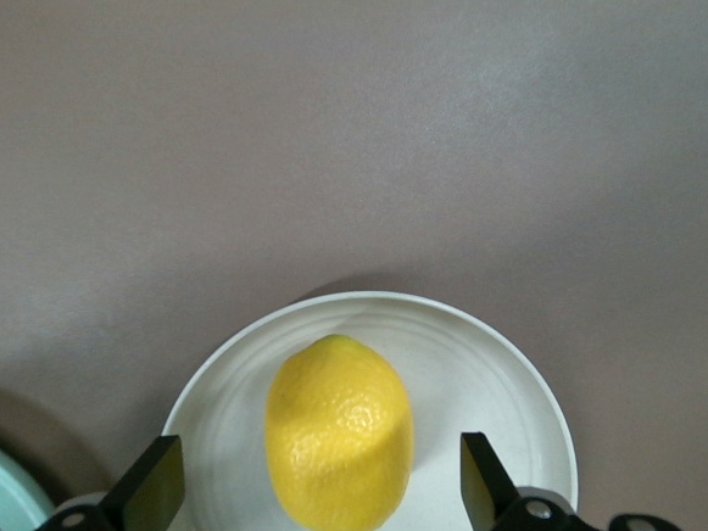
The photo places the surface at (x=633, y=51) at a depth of 22.8 centimetres.
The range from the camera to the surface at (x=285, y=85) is 22.7 centimetres.
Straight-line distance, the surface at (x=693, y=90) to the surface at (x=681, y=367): 13.9 centimetres.
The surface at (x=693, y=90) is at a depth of 23.0 centimetres.
